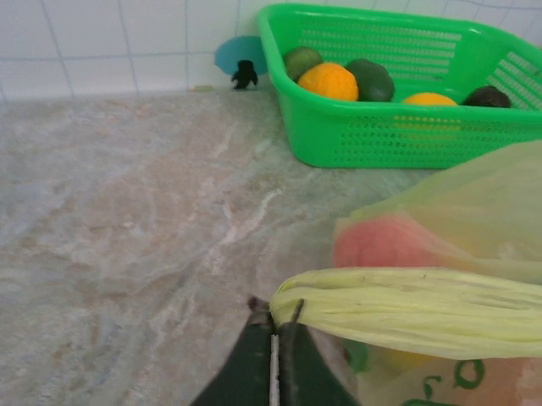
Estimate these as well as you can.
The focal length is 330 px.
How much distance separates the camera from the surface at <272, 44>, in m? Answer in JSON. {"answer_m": 0.338}
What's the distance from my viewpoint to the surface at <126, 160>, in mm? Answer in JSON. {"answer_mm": 336}
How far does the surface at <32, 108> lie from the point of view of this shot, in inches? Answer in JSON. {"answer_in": 14.8}
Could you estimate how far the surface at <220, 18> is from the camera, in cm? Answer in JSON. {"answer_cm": 42.6}
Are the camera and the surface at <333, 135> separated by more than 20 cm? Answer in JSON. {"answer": true}
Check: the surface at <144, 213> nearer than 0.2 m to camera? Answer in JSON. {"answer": false}
